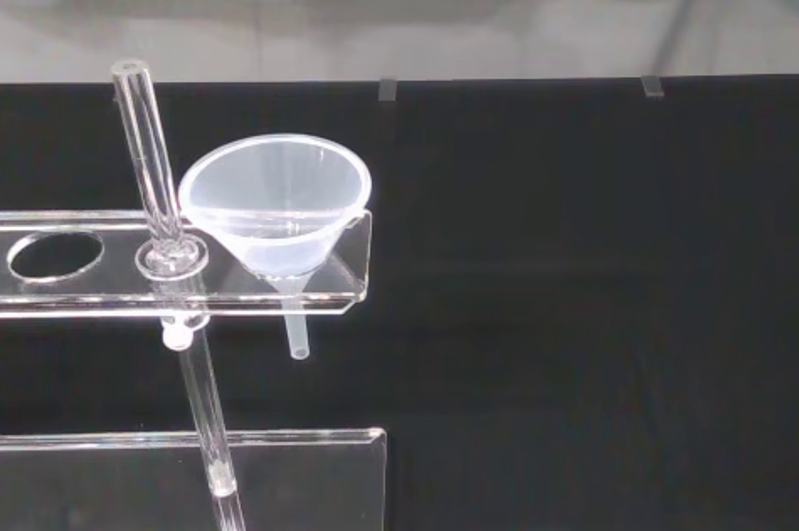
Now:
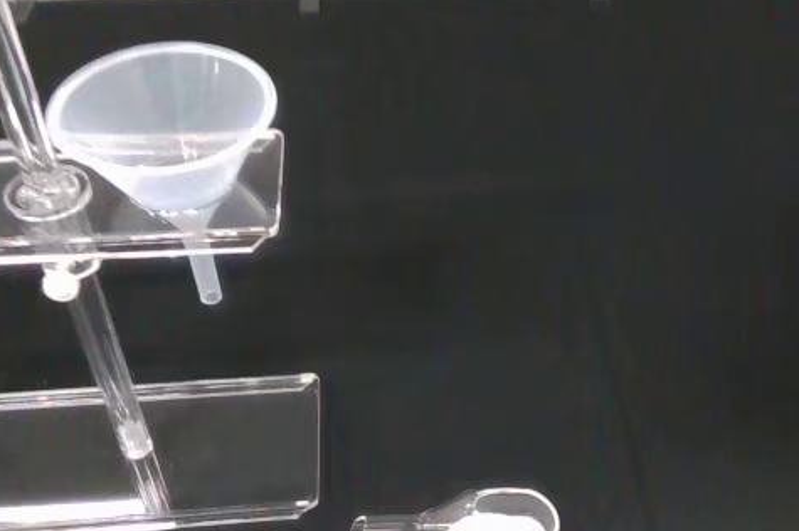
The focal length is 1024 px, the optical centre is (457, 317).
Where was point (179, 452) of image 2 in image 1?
[258, 493]
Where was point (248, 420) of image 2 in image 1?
[321, 467]
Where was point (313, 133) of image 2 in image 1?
[390, 212]
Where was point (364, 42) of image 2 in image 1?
[436, 132]
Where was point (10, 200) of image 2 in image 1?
[140, 262]
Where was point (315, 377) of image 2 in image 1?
[382, 431]
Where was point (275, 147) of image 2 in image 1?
[363, 224]
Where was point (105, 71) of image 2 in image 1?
[229, 155]
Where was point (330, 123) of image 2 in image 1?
[403, 203]
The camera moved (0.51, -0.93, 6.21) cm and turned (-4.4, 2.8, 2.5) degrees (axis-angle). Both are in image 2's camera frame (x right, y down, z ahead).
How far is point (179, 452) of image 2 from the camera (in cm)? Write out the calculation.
In image 1: (258, 493)
Lens distortion: small
Corrected for the turn = (258, 493) rotated by (4.4, -2.8, -2.5) degrees = (214, 424)
Shift in x = 214 - 179 = 35 px
Pixels from centre = 214 - 457 = -243 px
Depth = (focal length * move right - pixels from centre * move ahead) / shift = (1024 * 0.51 - (-243) * 6.21) / 35 = (522.24 - (-1509.03)) / 35 = 2031.27 / 35 = 58.0 cm
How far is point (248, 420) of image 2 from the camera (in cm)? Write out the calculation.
In image 1: (321, 467)
Lens distortion: small
Corrected for the turn = (321, 467) rotated by (4.4, -2.8, -2.5) degrees = (276, 395)
Shift in x = 276 - 248 = 28 px
Pixels from centre = 276 - 457 = -181 px
Depth = (focal length * move right - pixels from centre * move ahead) / shift = (1024 * 0.51 - (-181) * 6.21) / 28 = (522.24 - (-1124.01)) / 28 = 1646.25 / 28 = 58.8 cm
